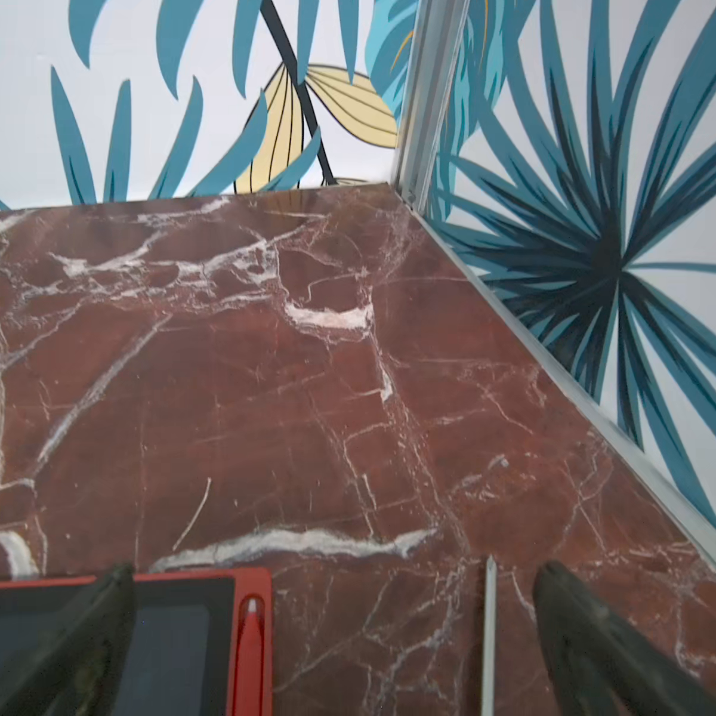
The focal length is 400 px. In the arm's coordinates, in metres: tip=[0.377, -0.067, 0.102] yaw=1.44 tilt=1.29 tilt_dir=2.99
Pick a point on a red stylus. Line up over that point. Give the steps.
Red stylus: at (249, 654)
Spot straight below the gripper: (319, 674)
Gap right in the image ≈ -0.028 m
Gap up in the image ≈ 0.004 m
Image right, in the arm's axes = (cos(yaw), sin(yaw)) = (cos(1.44), sin(1.44)) = (0.130, 0.991)
Image up, in the arm's axes = (-sin(yaw), cos(yaw)) = (-0.991, 0.130)
Move = gap right × image right + gap up × image up = -0.028 × (0.130, 0.991) + 0.004 × (-0.991, 0.130) = (-0.008, -0.027) m
New position = tip + move = (0.377, -0.067) + (-0.008, -0.027) = (0.369, -0.094) m
Length of the move = √((-0.008)² + (-0.027)²) = 0.028 m
Lined up to begin with (within 0.02 m)? 0.028 ≥ 0.02, so no
